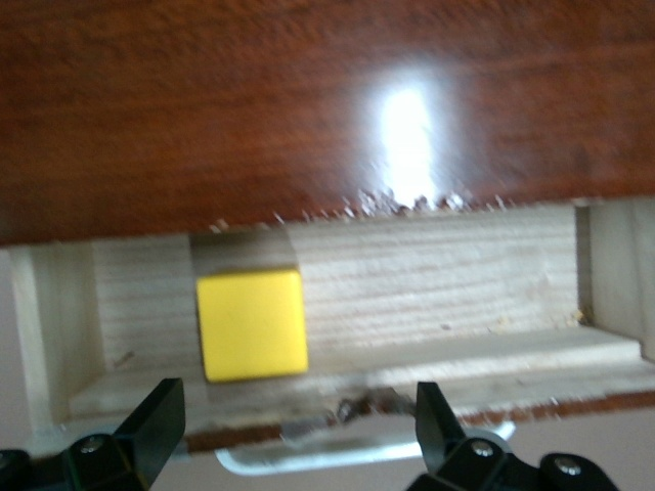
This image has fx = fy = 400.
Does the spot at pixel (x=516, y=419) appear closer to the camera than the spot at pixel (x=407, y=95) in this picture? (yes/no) no
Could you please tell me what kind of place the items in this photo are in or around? The view is of a piece of wooden furniture with an open drawer beneath a glossy brown top.
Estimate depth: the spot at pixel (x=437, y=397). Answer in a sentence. From the viewpoint of this photo, the spot at pixel (x=437, y=397) is 13.1 cm away.
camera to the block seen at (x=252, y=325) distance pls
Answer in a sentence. The block seen at (x=252, y=325) sits 19.1 cm from the camera.
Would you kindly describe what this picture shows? A robot's dark gripper fingers are in front of an open, pale wooden drawer holding a yellow block, below a shiny reddish-brown wooden surface with a chipped edge.
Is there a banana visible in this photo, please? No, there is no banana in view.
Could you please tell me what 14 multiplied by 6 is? 14 multiplied by 6 is 84.
